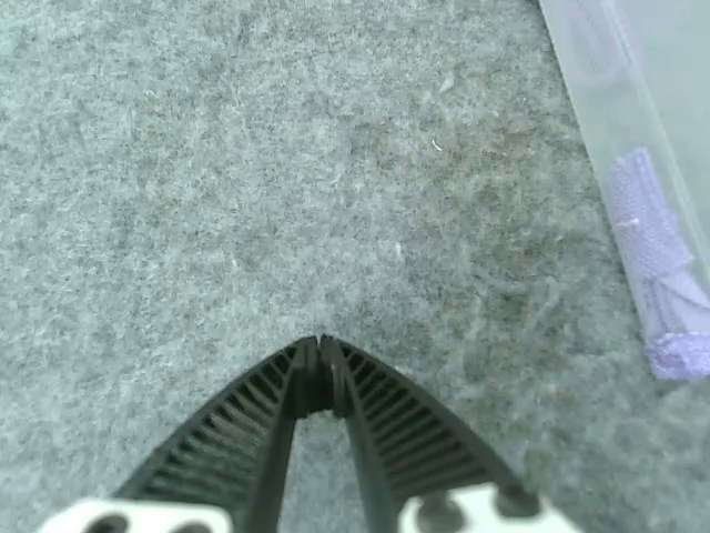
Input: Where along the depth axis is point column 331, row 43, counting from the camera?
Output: 17.1cm.
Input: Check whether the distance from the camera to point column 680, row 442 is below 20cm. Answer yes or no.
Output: Yes.
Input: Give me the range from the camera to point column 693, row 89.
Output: 16.1cm.
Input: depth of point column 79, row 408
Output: 14.8cm.
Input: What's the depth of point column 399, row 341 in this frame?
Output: 15.5cm.
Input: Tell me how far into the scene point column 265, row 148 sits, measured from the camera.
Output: 16.3cm.
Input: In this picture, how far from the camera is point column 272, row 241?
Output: 15.8cm.
